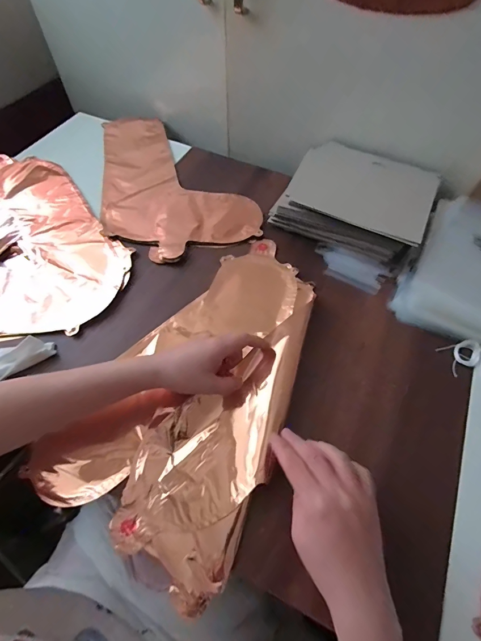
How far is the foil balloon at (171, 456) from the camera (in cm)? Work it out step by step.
Edges: (276, 245), (38, 495)
Physical size ≈ 42.0 cm
Size in the image = √((276 - 38)² + (495 - 245)²) = 345 px
Focal length ≈ 340 px
Depth = focal length × physical size / size in the image = 340 × 42.0 / 345 = 41.4 cm
